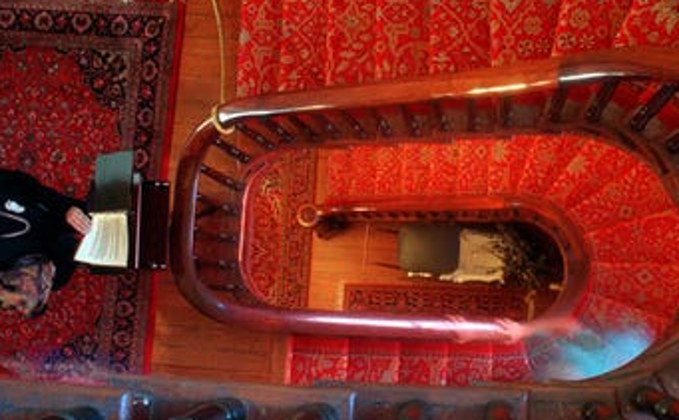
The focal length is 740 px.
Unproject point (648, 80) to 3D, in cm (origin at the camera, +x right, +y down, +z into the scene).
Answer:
(67, -28, 153)

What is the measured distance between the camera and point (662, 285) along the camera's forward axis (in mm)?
2887

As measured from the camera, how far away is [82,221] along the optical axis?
133 inches

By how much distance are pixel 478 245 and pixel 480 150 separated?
1.97 ft

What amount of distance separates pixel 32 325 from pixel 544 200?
265 centimetres

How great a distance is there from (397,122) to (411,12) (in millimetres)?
694

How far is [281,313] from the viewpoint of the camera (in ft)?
10.2

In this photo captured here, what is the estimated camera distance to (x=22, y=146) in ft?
13.4

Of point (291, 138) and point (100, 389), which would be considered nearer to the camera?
point (100, 389)

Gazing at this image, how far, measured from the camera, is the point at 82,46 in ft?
13.1

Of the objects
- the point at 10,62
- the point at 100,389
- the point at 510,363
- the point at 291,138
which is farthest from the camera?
the point at 10,62

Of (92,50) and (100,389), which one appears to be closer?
(100,389)

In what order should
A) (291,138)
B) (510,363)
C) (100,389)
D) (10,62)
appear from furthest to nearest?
(10,62)
(510,363)
(291,138)
(100,389)

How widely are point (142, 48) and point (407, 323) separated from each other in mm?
1953

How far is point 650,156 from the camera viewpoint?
204cm

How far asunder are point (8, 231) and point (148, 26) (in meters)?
1.29

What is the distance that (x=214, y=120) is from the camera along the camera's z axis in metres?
2.51

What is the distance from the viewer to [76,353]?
3973 millimetres

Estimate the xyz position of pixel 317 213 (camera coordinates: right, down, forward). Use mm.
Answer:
(-102, 21, 3949)

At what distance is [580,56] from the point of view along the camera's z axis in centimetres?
160

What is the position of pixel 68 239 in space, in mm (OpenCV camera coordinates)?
(-1133, 127, 3377)

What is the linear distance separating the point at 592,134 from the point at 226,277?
1929mm

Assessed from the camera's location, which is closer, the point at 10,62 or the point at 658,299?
the point at 658,299
